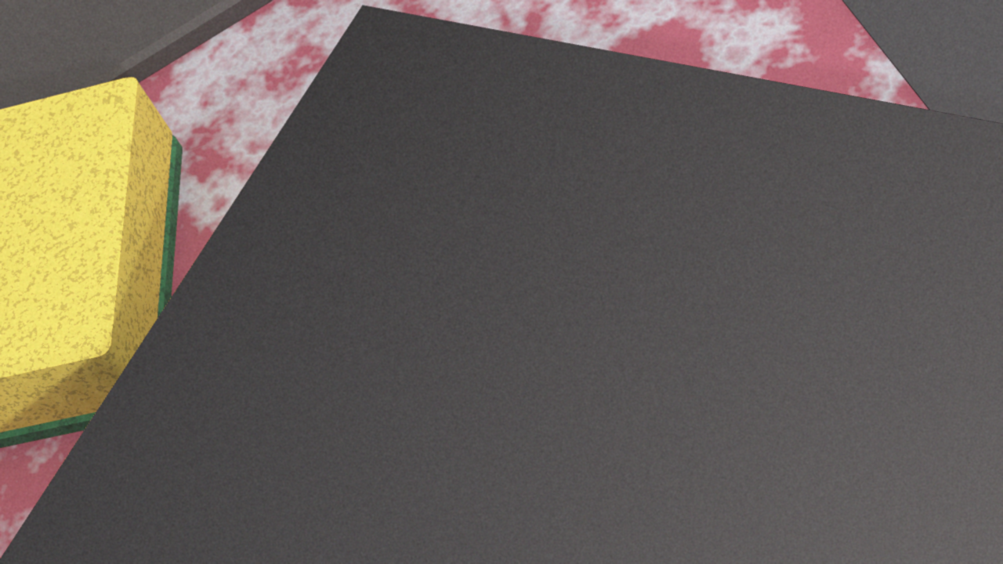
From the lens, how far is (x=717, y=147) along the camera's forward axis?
0.368m

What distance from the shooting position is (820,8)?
44.6 cm

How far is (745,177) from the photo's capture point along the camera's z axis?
1.186 ft

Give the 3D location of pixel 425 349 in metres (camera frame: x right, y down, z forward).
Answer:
(-0.016, 0.015, 0.359)

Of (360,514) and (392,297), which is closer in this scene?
(360,514)

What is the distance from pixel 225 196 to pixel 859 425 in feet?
0.704

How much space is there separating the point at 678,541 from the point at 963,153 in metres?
0.104

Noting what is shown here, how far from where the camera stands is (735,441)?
1.068 ft

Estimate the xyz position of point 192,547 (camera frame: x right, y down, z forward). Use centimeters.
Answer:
(-6.4, 5.5, 34.7)

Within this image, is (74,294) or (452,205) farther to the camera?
(74,294)

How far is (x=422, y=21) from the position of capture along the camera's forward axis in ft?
1.371

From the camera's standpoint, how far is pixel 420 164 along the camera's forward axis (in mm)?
391

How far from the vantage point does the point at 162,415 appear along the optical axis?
1.212ft

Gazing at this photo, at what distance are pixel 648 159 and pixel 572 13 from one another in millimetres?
111

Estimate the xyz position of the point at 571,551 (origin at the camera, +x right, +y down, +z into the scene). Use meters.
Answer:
(0.014, 0.052, 0.322)

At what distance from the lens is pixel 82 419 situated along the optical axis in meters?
0.429

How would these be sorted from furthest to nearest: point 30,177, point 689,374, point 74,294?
point 30,177
point 74,294
point 689,374

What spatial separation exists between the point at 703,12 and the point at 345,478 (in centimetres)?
18.1

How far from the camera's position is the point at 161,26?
0.502 metres

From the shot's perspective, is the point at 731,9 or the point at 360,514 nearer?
the point at 360,514

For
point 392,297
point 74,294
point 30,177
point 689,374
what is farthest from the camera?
point 30,177

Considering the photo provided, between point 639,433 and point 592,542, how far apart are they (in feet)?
0.081

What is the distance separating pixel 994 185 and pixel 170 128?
0.249 meters
